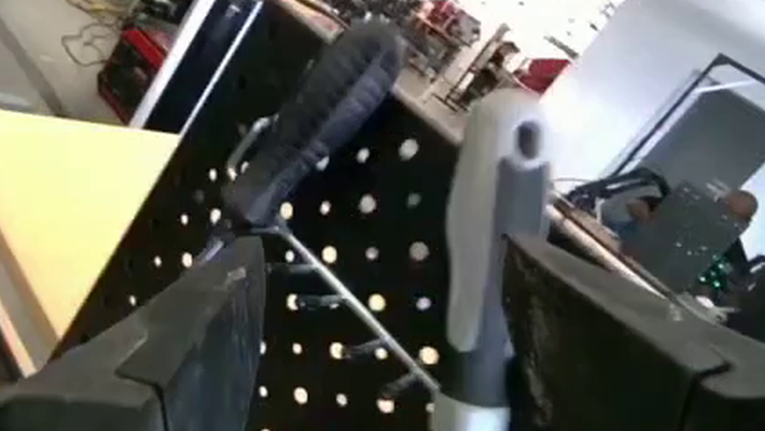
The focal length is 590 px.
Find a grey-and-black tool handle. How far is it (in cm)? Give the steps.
Pixel: (348, 80)
Edges: (239, 217), (392, 26)
Size in the image = sqrt((392 - 239)^2 + (217 - 26)^2) = 245 px
Real size: about 8.4 cm
Distance = focal length * real size / size in the image = 590 * 8.4 / 245 = 20.2 cm
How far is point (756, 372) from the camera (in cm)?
6.0
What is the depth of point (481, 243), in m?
0.157
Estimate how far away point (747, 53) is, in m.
3.745
